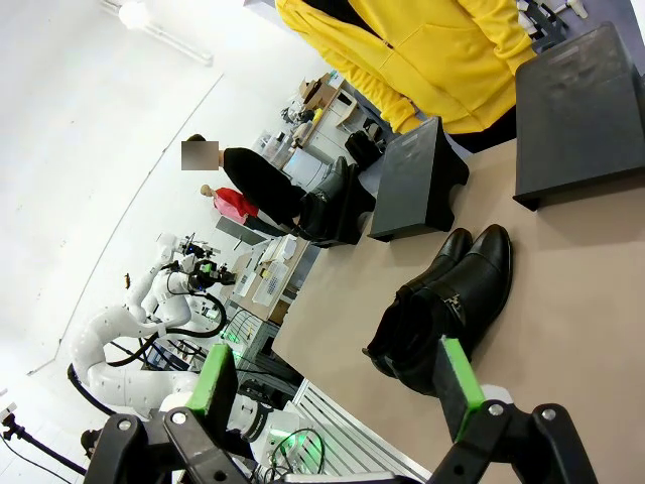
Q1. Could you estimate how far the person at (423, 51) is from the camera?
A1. 708 millimetres

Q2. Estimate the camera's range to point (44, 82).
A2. 3590 millimetres

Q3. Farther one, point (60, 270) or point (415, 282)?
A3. Point (60, 270)

